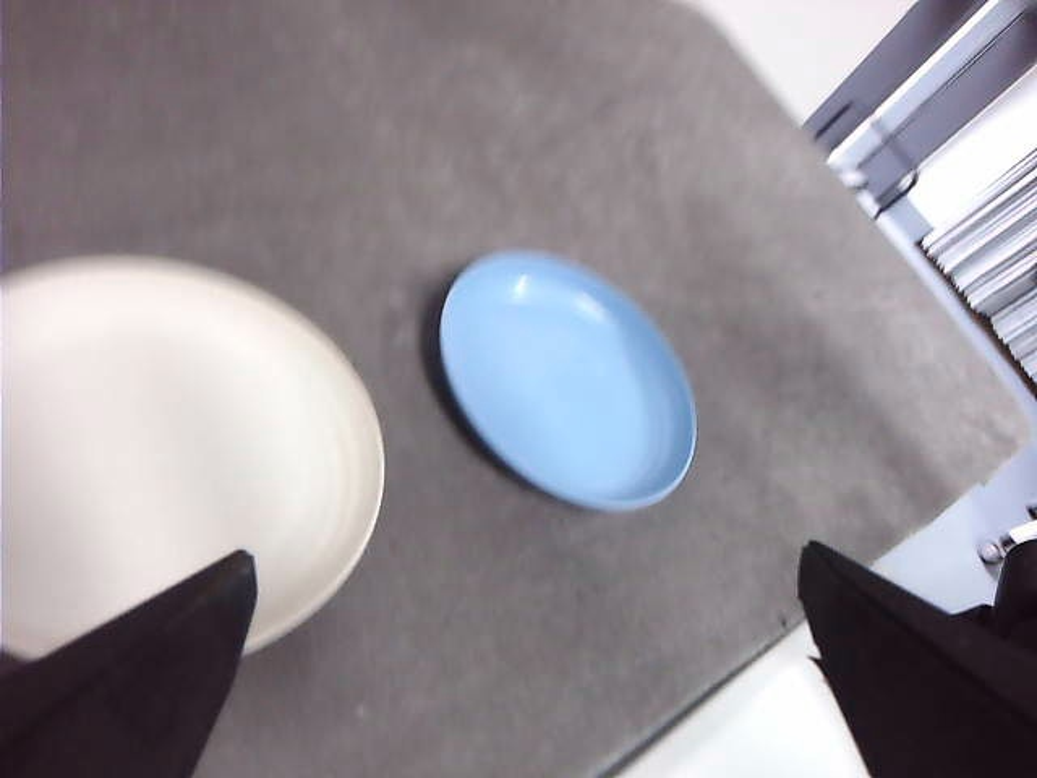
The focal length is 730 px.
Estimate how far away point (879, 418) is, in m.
0.716
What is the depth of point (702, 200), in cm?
77.2
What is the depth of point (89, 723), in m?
0.083
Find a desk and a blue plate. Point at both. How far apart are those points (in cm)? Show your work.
Desk: at (323, 132), depth ≈ 52.7 cm
Blue plate: at (567, 378), depth ≈ 51.2 cm
Gap in the image plane ≈ 24.8 cm
Depth gap = 52.7 − 51.2 = 1.5 cm
Total distance = √(gap in the image plane² + depth gap²) = √(24.8² + 1.5²) = 24.8 cm
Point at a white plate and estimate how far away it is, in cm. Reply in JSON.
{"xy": [164, 438], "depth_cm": 35.3}
